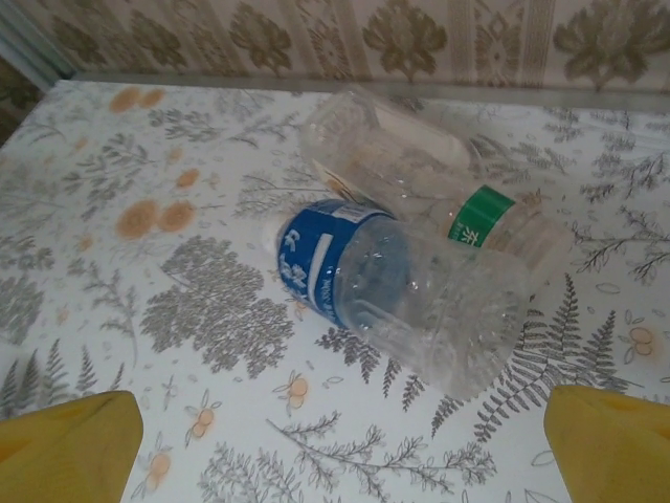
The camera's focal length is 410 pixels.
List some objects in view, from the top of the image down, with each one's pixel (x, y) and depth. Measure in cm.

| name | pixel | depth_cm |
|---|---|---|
| clear plastic bottle | [370, 151] | 29.7 |
| clear plastic bottle | [451, 313] | 18.3 |

